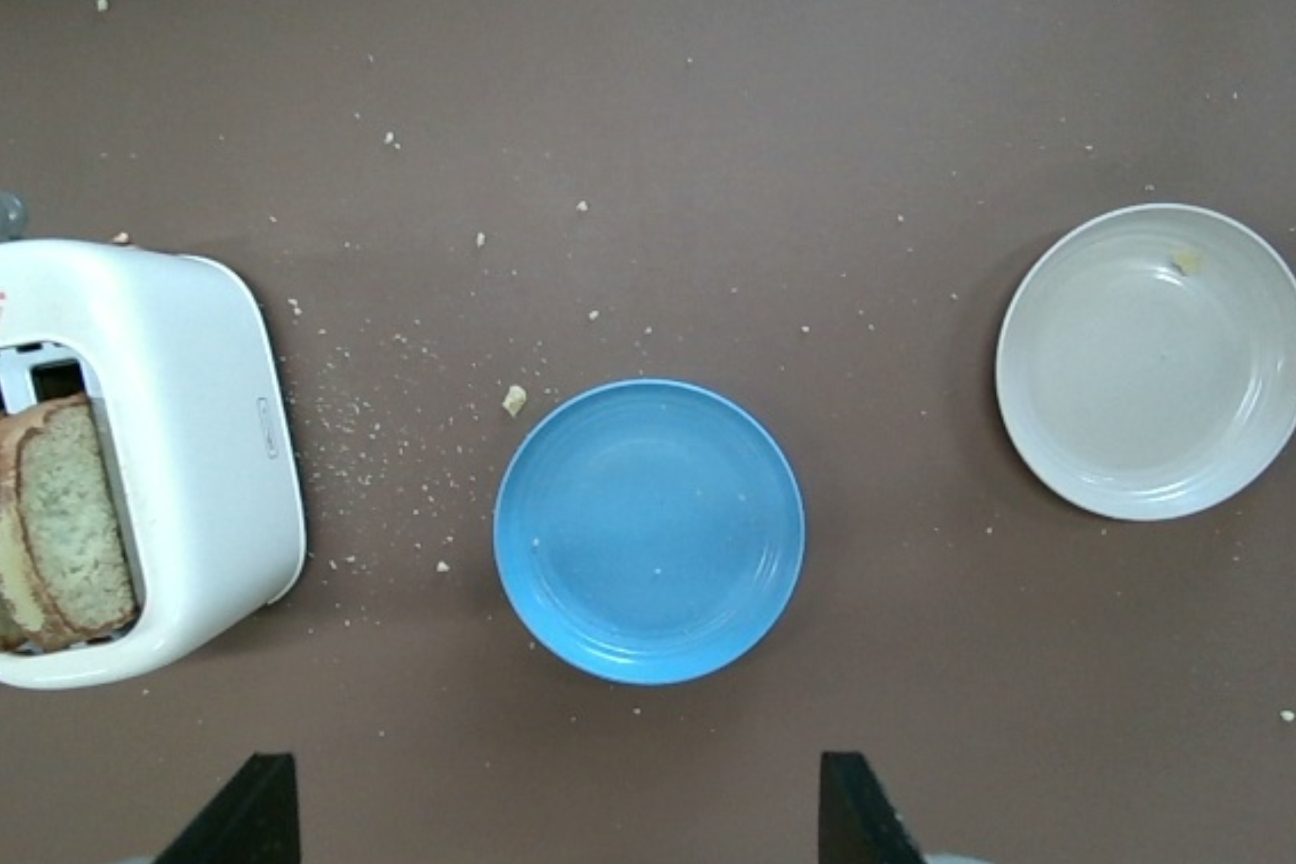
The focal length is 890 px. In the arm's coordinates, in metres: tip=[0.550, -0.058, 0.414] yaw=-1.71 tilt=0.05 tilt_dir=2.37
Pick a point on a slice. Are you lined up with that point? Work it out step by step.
Slice: at (40, 478)
Going straight down, the gripper lands at: (621, 451)
Offset right in the picture ≈ -0.253 m
Offset up in the picture ≈ 0.019 m, ignoring height (the point only appears below the landing spot because of the viewpoint)
Picture right, in the arm's axes = (cos(yaw), sin(yaw)) = (cos(-1.71), sin(-1.71)) = (-0.139, -0.990)
Picture up, in the arm's axes = (-sin(yaw), cos(yaw)) = (0.990, -0.139)
Move = offset right × picture right + offset up × picture up = -0.253 × (-0.139, -0.990) + 0.019 × (0.990, -0.139) = (0.054, 0.248) m
Goal = tip + move = (0.550, -0.058) + (0.054, 0.248) = (0.604, 0.190) m
Length of the move = √(0.054² + 0.248²) = 0.254 m
Lined up (within 0.02 m)? 0.254 ≥ 0.02, so no
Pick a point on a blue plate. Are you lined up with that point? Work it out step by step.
Blue plate: at (648, 517)
Going straight down, the gripper lands at: (621, 451)
Offset right in the picture ≈ 0.016 m
Offset up in the picture ≈ -0.045 m
Picture right, in the arm's axes = (cos(yaw), sin(yaw)) = (cos(-1.71), sin(-1.71)) = (-0.139, -0.990)
Picture up, in the arm's axes = (-sin(yaw), cos(yaw)) = (0.990, -0.139)
Move = offset right × picture right + offset up × picture up = 0.016 × (-0.139, -0.990) + (-0.045) × (0.990, -0.139) = (-0.047, -0.010) m
Goal = tip + move = (0.550, -0.058) + (-0.047, -0.010) = (0.503, -0.068) m
Length of the move = √((-0.047)² + (-0.010)²) = 0.048 m
Lined up (within 0.02 m)? 0.048 ≥ 0.02, so no
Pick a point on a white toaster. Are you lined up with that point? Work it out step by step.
White toaster: at (12, 325)
Going straight down, the gripper lands at: (621, 451)
Offset right in the picture ≈ -0.286 m
Offset up in the picture ≈ 0.087 m
Picture right, in the arm's axes = (cos(yaw), sin(yaw)) = (cos(-1.71), sin(-1.71)) = (-0.139, -0.990)
Picture up, in the arm's axes = (-sin(yaw), cos(yaw)) = (0.990, -0.139)
Move = offset right × picture right + offset up × picture up = -0.286 × (-0.139, -0.990) + 0.087 × (0.990, -0.139) = (0.126, 0.271) m
Goal = tip + move = (0.550, -0.058) + (0.126, 0.271) = (0.676, 0.213) m
Length of the move = √(0.126² + 0.271²) = 0.299 m
Lined up (within 0.02 m)? 0.299 ≥ 0.02, so no
